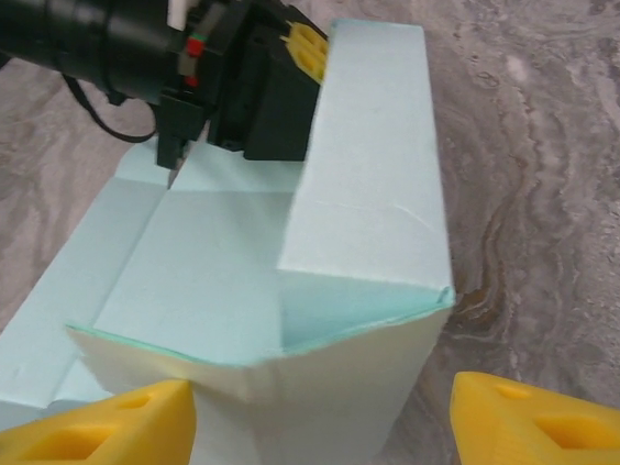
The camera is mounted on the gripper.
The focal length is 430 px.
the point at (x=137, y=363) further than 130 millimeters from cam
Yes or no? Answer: No
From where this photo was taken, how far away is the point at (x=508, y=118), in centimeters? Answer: 29.9 centimeters from the camera.
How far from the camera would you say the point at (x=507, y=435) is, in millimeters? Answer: I'd say 68 millimeters.
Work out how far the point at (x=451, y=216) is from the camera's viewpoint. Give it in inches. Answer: 10.3 inches.
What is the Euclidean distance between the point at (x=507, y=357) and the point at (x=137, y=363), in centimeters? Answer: Around 18.1 centimeters.
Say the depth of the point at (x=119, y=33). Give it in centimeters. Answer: Depth: 18.7 centimeters.
